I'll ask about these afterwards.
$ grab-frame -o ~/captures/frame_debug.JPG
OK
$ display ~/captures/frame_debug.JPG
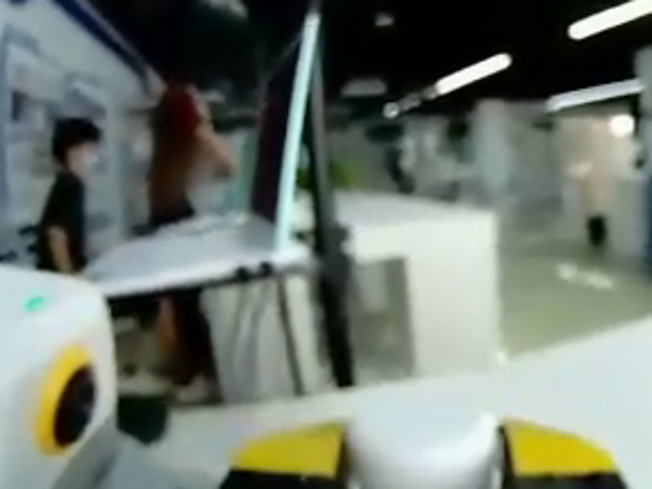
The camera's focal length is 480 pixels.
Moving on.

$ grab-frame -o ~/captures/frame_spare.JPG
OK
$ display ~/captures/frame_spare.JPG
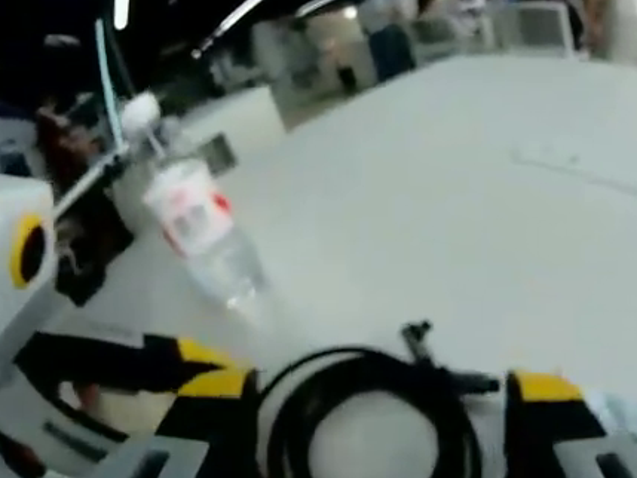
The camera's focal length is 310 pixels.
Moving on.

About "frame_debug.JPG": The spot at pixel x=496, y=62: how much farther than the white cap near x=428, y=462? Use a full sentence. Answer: The depth of the spot at pixel x=496, y=62 minus the depth of the white cap near x=428, y=462 comes out to 4.56 meters.
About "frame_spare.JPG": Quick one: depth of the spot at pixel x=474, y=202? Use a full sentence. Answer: The camera sees the spot at pixel x=474, y=202 at a depth of 0.24 meters.
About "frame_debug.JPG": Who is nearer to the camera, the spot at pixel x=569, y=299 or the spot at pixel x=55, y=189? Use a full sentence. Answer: Checking the spot at pixel x=569, y=299 against the spot at pixel x=55, y=189, the one with less depth is the spot at pixel x=55, y=189.
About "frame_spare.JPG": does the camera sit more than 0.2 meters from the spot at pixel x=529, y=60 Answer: yes
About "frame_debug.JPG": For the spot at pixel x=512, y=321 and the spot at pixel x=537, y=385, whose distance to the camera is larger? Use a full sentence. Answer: Of the pair the spot at pixel x=512, y=321 and the spot at pixel x=537, y=385, the one farther out is the spot at pixel x=512, y=321.
